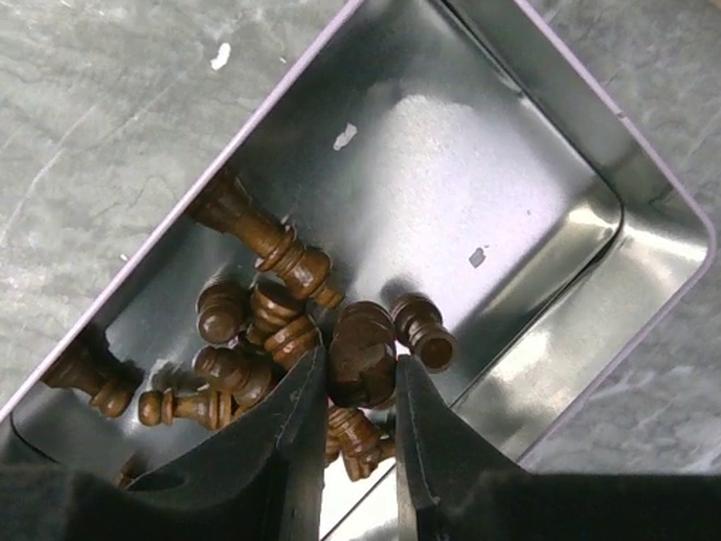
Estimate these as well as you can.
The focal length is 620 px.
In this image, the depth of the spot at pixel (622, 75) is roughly 19.7 cm.
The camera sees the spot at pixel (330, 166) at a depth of 19.1 cm.
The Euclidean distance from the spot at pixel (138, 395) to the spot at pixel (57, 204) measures 6.4 cm.
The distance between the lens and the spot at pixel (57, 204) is 18.5 cm.
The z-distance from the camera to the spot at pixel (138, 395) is 19.9 cm.
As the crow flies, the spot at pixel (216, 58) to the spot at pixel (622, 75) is 12.8 cm.
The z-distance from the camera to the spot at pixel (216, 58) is 18.1 cm.
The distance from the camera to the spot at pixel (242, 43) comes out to 18.0 cm.
